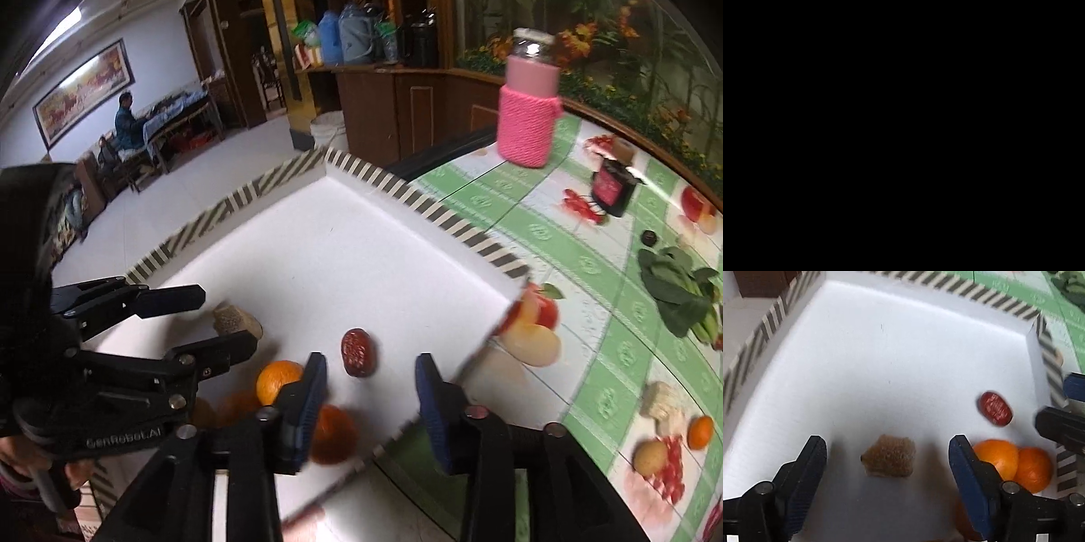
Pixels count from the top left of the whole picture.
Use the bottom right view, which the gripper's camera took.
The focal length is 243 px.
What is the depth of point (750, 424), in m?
0.141
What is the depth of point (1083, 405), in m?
0.183
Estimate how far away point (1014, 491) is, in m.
0.068
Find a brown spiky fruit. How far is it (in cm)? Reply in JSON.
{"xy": [889, 456], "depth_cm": 12.7}
